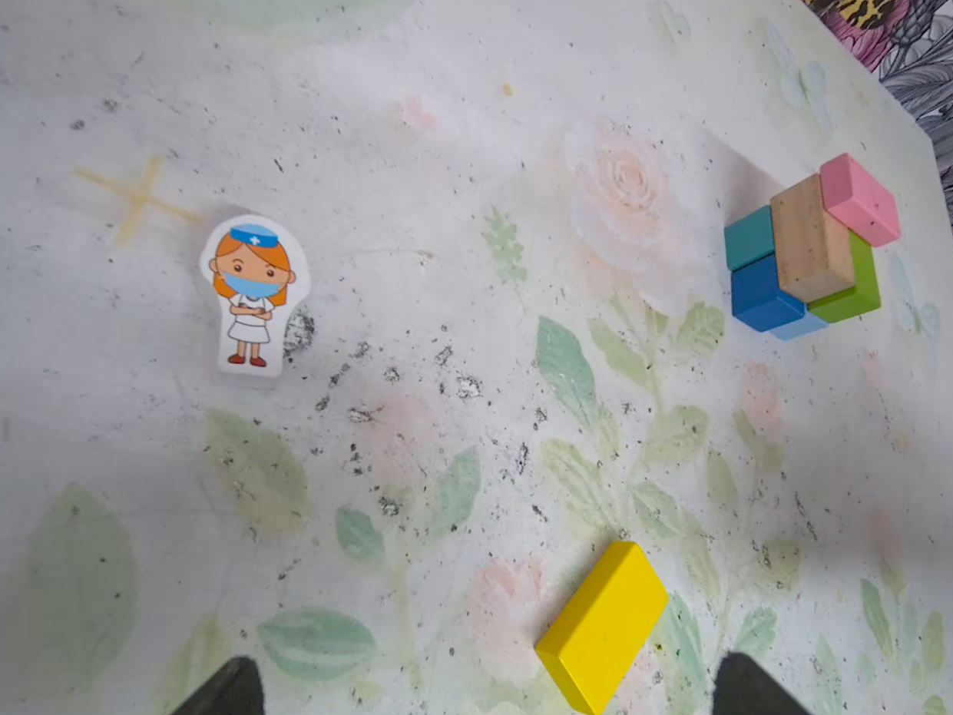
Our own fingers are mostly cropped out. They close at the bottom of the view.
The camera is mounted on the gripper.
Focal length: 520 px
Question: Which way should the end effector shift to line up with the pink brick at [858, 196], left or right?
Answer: Right, that's it.

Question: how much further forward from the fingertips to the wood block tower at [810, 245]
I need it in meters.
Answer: 0.238 meters from the fingertips.

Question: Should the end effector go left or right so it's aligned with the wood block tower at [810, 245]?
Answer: Right.

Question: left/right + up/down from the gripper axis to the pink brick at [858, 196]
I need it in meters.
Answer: The in-plane displacement from the gripper axis to the pink brick at [858, 196] amounts to 0.208 meters to the right and 0.050 meters up.

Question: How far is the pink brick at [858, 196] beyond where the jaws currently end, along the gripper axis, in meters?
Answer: Something like 0.239 meters.

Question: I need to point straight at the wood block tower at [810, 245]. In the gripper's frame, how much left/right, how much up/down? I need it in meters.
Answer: The gripper should go 0.187 meters to the right and 0.025 meters up.

